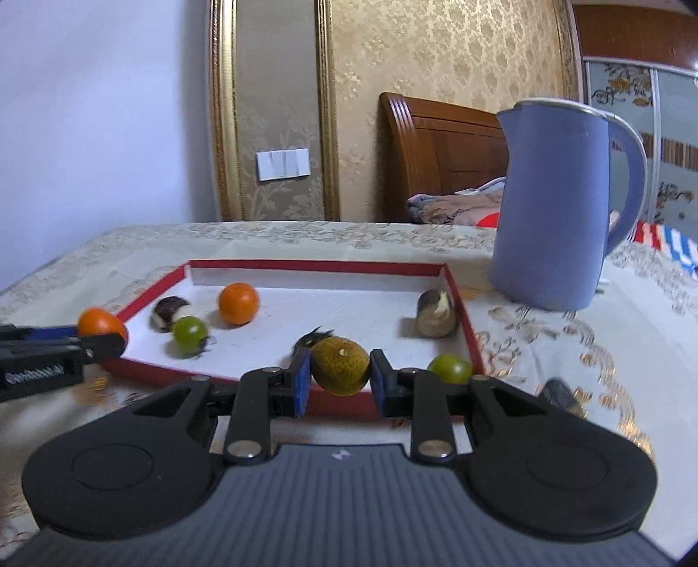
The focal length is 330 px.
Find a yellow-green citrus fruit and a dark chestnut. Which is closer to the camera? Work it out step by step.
Yellow-green citrus fruit: at (340, 366), depth ≈ 12.5 cm
Dark chestnut: at (560, 395), depth ≈ 16.0 cm
Comparison: 12.5 < 16.0
Closer to the camera: yellow-green citrus fruit
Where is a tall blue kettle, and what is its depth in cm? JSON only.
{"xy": [563, 205], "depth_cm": 27.3}
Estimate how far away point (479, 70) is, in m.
1.316
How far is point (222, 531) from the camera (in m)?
0.035
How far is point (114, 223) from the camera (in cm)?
80.4
